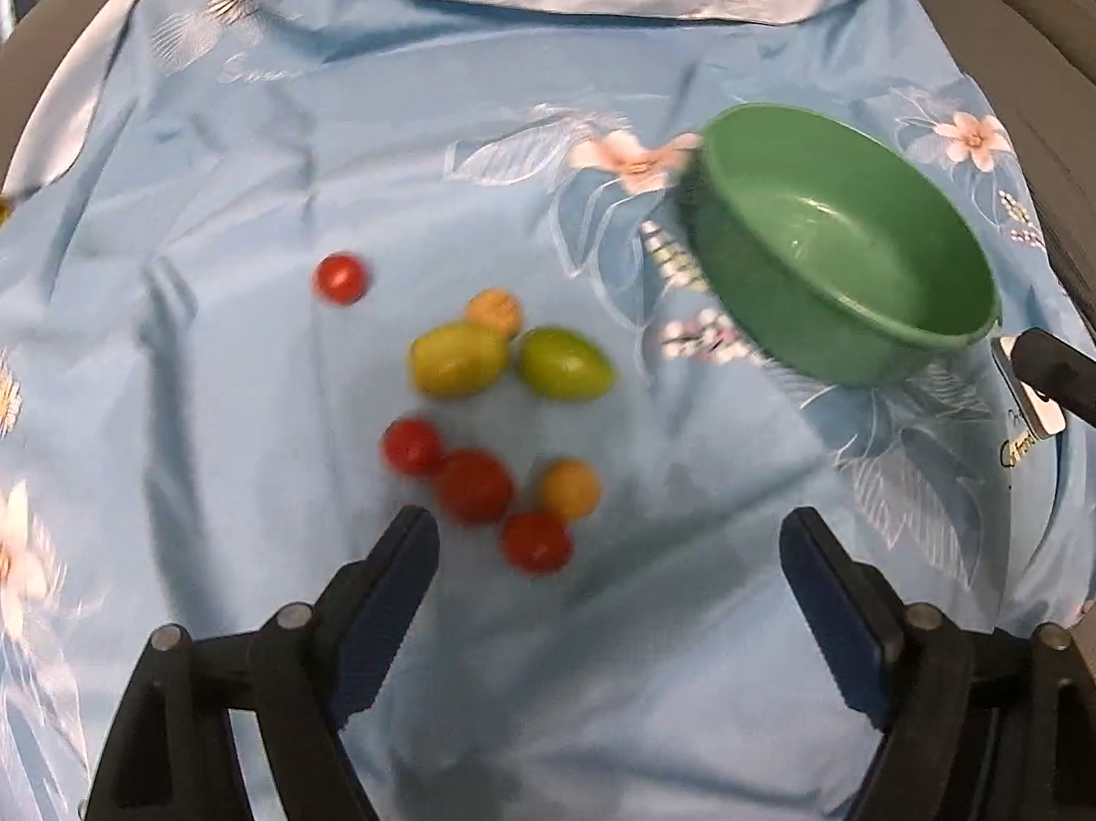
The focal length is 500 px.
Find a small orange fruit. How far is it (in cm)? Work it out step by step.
Location: (570, 486)
Edges: (545, 473), (596, 506)
Span in the image = sqrt((596 - 545)^2 + (506 - 473)^2) = 61 px
True span: about 2.4 cm
Distance from the camera = focal length * true span / span in the image = 500 * 2.4 / 61 = 19.7 cm
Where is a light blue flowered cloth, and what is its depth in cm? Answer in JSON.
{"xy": [615, 731], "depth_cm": 15.1}
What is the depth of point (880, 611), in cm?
7.0
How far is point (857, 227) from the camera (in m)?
0.343
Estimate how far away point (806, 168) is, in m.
0.329
